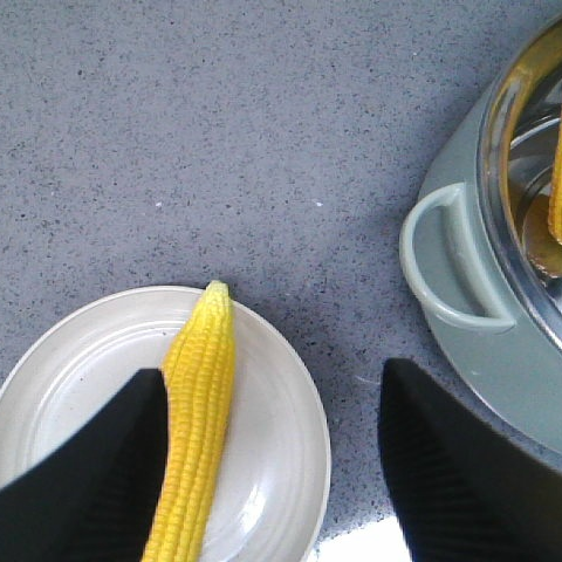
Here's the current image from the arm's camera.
According to the wrist camera, the cream plate sits relative to the claw's center line at 179 millimetres down.
From the end effector fingertips to the pot it is 173 millimetres.
The lateral shift required before the jaws line up with the cream plate is 4 millimetres to the right.
For the fingertips to be even with the cream plate, the arm must advance 174 millimetres.
